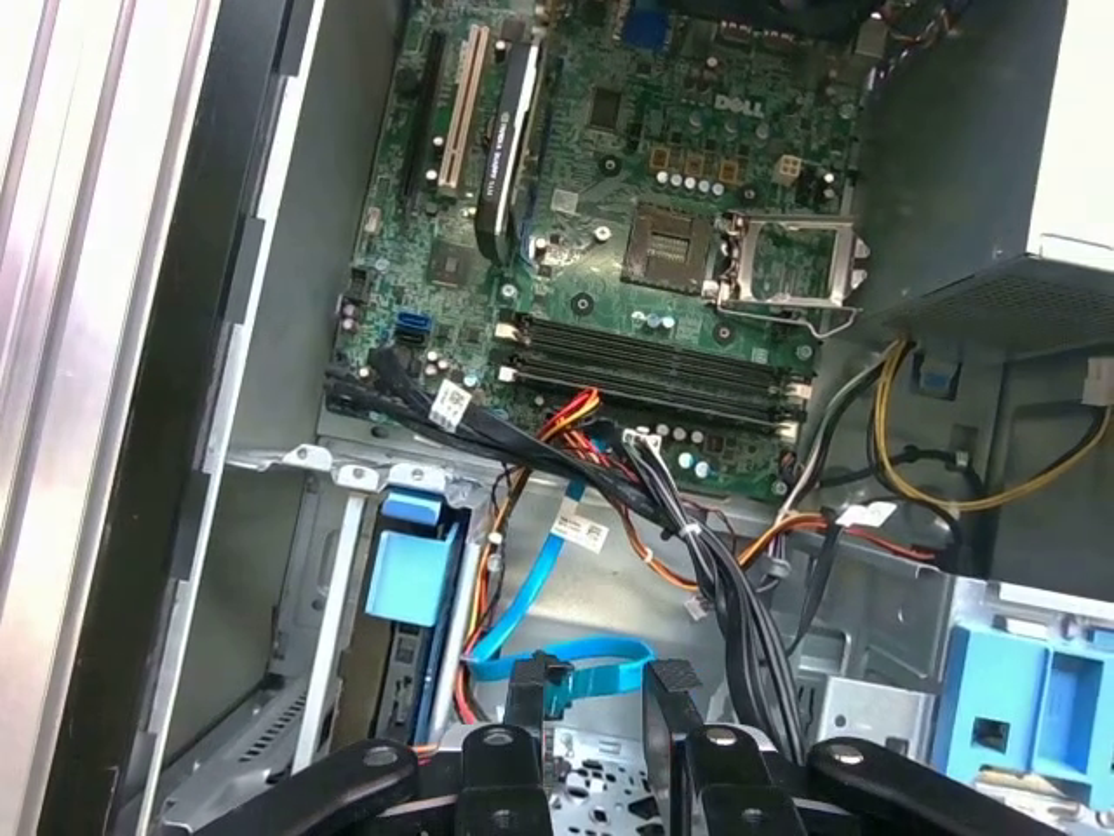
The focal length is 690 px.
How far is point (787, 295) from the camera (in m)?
0.346
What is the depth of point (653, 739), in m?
0.134
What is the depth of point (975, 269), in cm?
24.8
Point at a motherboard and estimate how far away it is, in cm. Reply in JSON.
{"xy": [610, 192], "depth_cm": 36.2}
